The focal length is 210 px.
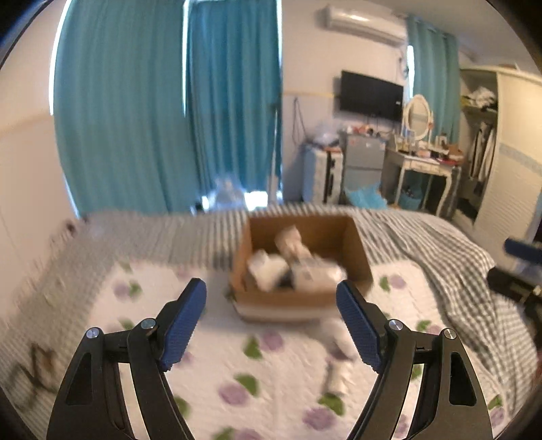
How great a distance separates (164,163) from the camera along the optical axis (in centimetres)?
139.1

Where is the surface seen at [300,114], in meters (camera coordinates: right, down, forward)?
(0.316, -1.077, 1.779)

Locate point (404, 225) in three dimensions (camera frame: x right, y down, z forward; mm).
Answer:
(434, -7, 564)

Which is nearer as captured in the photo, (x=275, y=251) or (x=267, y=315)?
(x=267, y=315)

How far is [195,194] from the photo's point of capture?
203.9cm

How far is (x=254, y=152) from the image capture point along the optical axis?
6.654 ft

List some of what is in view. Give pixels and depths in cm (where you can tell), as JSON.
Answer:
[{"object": "small fridge", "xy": [363, 159], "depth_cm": 160.7}, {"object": "brown cardboard box", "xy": [288, 299], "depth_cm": 28.3}, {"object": "wardrobe", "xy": [508, 152]}, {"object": "dressing table", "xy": [422, 163], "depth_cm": 152.4}]

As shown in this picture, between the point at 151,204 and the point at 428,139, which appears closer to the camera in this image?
the point at 151,204

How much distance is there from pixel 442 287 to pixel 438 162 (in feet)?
6.38

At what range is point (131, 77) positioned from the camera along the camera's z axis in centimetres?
79.7

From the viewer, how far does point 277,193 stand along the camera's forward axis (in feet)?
7.04

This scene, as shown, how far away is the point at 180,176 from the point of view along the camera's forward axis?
1694 millimetres

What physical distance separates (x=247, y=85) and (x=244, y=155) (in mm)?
736

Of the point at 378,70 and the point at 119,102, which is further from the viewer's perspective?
the point at 378,70

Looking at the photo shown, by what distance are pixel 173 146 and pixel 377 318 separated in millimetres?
1815

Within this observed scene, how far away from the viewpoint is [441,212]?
1.78m

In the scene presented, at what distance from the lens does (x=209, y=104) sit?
1748mm

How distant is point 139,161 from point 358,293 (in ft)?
4.54
